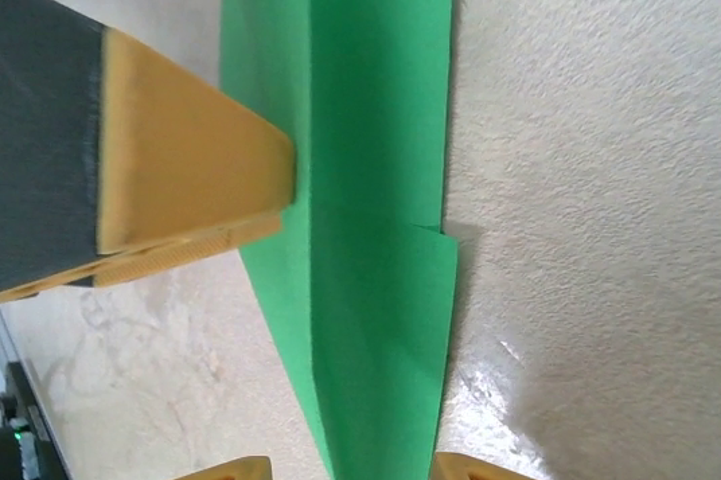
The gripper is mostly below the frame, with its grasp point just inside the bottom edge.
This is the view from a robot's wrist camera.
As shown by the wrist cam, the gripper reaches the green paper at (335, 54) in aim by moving up.
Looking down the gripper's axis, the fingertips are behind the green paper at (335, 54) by 3 inches.
